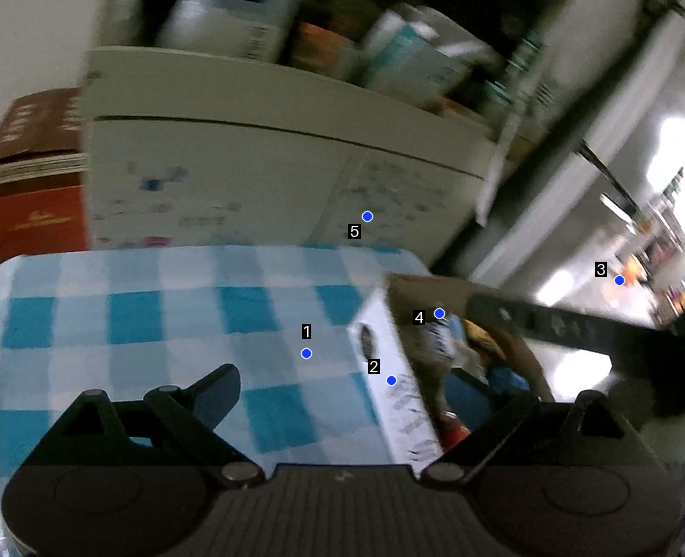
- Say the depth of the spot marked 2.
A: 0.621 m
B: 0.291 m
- B
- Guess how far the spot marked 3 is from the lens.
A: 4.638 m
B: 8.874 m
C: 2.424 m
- C
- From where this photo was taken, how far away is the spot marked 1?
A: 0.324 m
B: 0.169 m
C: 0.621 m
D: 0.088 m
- A
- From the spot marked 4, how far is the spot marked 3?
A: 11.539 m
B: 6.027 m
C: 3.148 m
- C
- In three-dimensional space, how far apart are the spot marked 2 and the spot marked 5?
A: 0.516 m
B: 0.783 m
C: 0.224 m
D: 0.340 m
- C
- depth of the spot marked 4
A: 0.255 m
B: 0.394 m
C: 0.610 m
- B
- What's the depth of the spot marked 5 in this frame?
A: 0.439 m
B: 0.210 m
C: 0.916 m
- A
